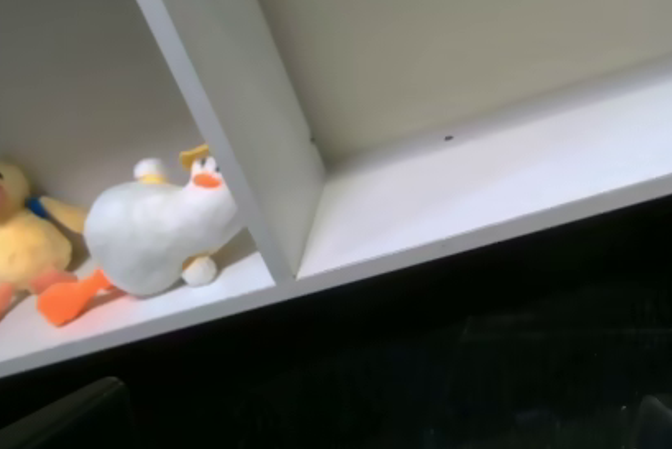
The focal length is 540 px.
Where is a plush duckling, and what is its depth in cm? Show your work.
Location: (22, 247)
Edge pixels: (2, 317), (21, 172)
Size in pixels = √((21 − 2)² + (317 − 172)²) = 146 px
Real size ≈ 11.6 cm
Depth = focal length × real size / size in pixels = 540 × 11.6 / 146 = 42.9 cm
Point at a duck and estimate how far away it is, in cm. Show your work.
Location: (160, 224)
Edge pixels: (117, 184), (148, 295)
Size in pixels = √((148 − 117)² + (295 − 184)²) = 115 px
Real size ≈ 7.3 cm
Depth = focal length × real size / size in pixels = 540 × 7.3 / 115 = 34.3 cm
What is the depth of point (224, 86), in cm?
28.5
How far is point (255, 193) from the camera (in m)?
0.29
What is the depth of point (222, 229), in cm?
32.8
